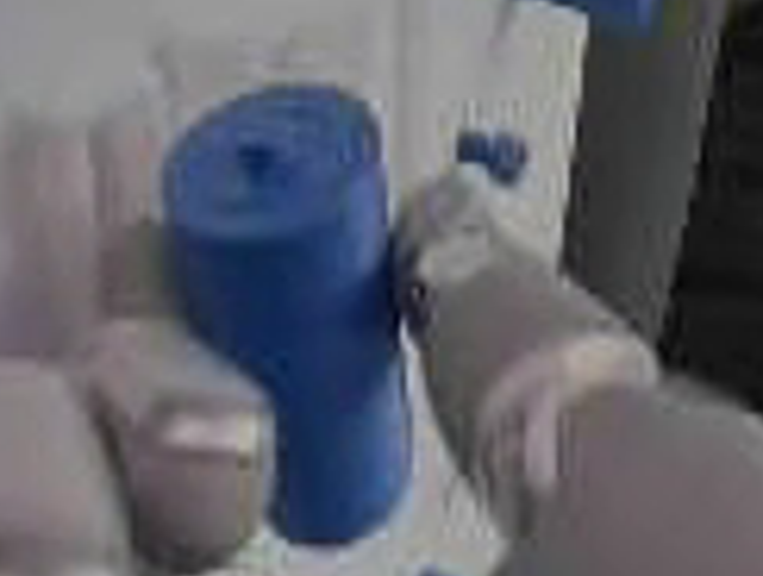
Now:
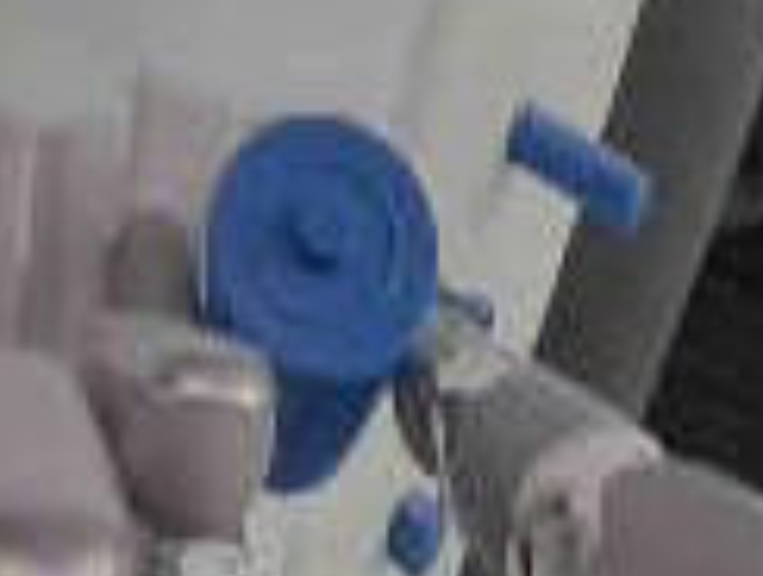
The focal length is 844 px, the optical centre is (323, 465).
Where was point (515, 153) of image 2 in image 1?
out of view
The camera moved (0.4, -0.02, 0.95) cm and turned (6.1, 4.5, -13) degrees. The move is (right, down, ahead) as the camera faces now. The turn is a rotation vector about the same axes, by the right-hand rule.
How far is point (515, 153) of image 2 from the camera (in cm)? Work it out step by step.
In image 1: out of view, so can't triangulate
Depth ≈ 25.1 cm
